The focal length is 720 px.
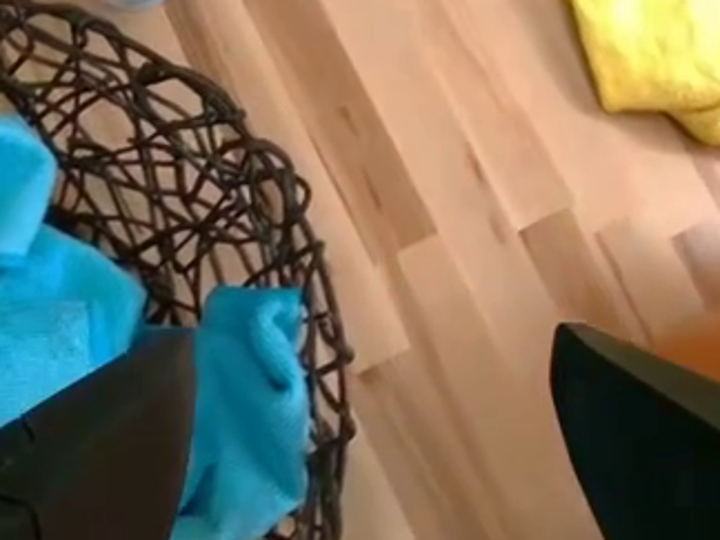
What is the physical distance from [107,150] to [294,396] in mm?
163

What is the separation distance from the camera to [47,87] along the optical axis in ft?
1.028

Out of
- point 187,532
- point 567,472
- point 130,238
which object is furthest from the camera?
point 567,472

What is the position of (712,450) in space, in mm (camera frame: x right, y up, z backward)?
(34, -18, -74)

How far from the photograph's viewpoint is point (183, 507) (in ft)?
0.887

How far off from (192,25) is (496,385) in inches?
10.35

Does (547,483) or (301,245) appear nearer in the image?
(301,245)

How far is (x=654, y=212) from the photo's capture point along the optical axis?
452 millimetres

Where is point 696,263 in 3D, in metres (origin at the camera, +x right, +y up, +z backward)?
(0.204, 0.005, -0.452)

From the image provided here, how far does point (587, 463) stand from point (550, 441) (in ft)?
1.057

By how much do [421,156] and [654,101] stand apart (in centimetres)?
15.1

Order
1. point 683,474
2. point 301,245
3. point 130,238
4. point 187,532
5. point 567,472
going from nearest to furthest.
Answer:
1. point 683,474
2. point 187,532
3. point 301,245
4. point 130,238
5. point 567,472

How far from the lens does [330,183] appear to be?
40.2cm

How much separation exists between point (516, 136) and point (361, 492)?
0.223 metres

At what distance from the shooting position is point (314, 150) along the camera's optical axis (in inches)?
15.88

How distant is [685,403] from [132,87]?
0.256 m

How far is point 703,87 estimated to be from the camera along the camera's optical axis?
0.441m

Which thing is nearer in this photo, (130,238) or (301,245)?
(301,245)

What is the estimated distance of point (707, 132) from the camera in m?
0.458

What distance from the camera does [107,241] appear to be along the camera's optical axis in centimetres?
35.4

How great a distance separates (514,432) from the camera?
1.317 ft

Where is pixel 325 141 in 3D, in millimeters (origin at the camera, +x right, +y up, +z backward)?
(-20, 73, -406)
